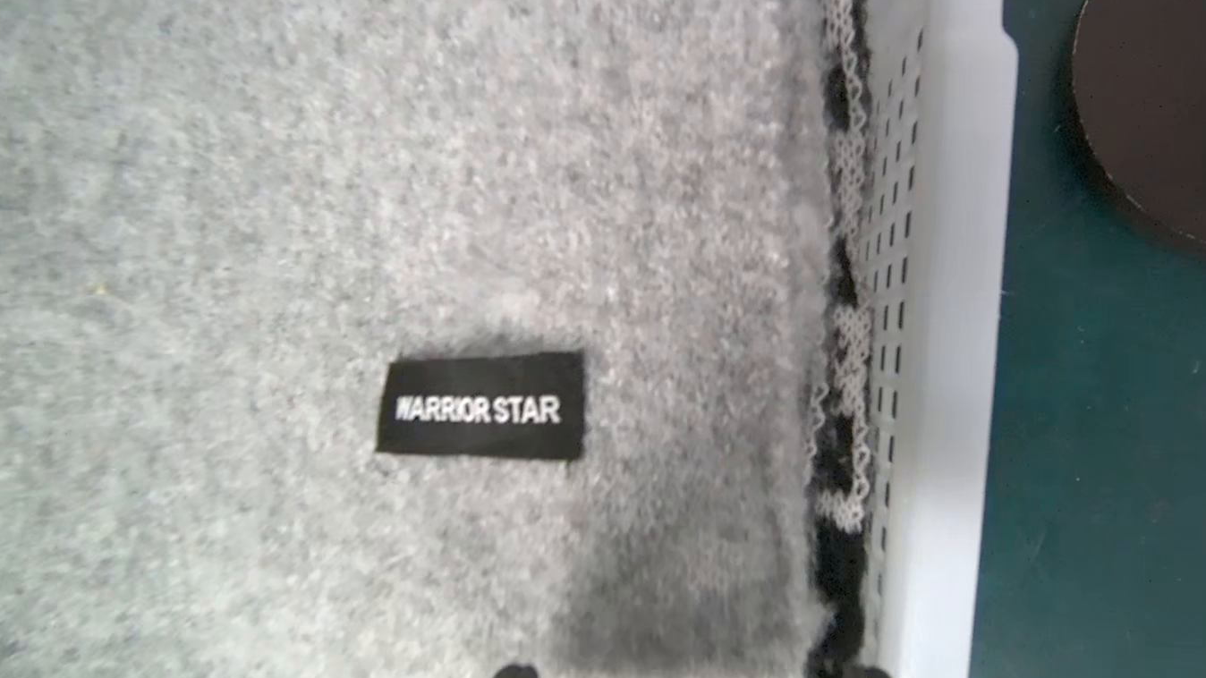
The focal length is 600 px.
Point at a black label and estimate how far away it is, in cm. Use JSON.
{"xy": [488, 407], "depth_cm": 11.8}
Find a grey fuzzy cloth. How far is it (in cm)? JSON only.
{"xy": [453, 127], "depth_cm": 12.4}
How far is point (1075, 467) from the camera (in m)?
0.216
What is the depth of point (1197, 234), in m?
0.191
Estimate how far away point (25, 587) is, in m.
0.142
